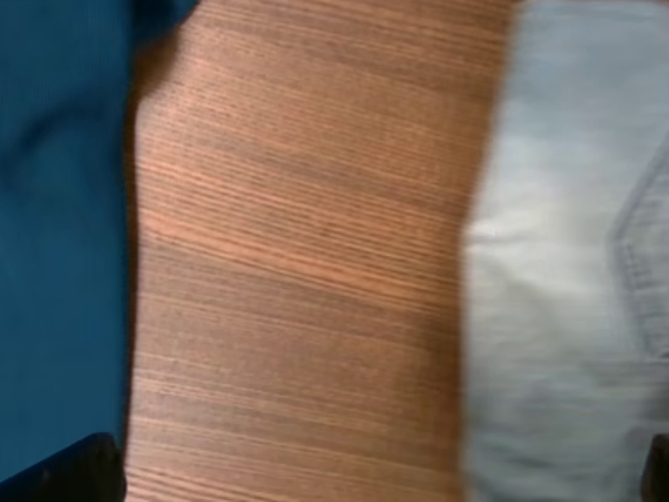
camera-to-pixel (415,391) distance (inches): 11
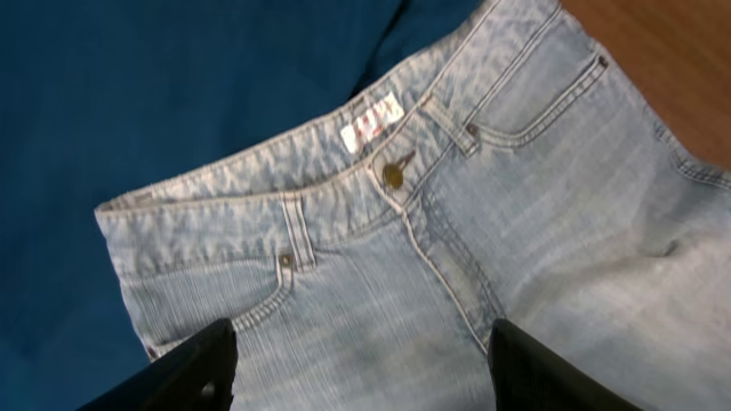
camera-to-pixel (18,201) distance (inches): 8
